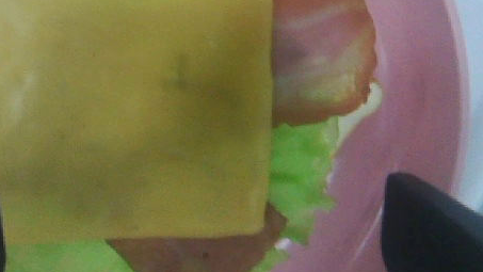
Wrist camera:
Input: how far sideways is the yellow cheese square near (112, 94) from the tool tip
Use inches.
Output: 0.8 inches left.
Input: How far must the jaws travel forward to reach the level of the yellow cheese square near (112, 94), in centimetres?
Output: 3.1 centimetres.
